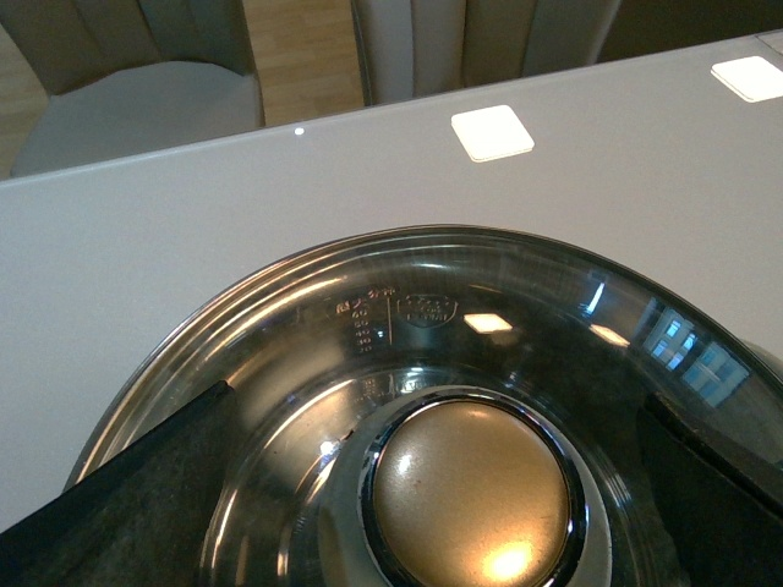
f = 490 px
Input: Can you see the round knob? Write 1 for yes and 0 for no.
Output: 1
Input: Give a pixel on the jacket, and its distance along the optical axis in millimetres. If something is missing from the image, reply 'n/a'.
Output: n/a
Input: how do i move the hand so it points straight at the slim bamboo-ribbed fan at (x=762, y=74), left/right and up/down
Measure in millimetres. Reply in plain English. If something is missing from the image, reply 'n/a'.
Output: n/a
